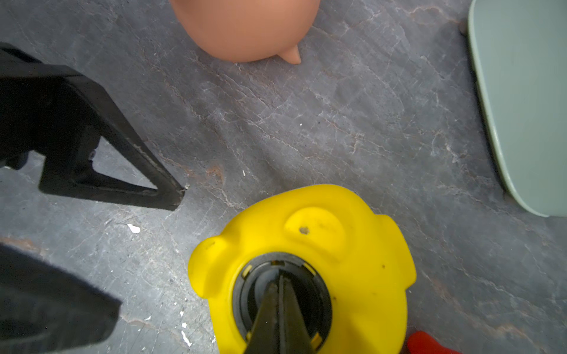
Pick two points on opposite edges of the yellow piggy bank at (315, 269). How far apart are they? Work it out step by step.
True size ≈ 11.6 cm
Edges: (187, 269), (415, 269)
Size in pixels = 415 − 187 = 228 px
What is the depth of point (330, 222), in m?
0.089
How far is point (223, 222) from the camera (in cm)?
18.0
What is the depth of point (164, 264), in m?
0.172
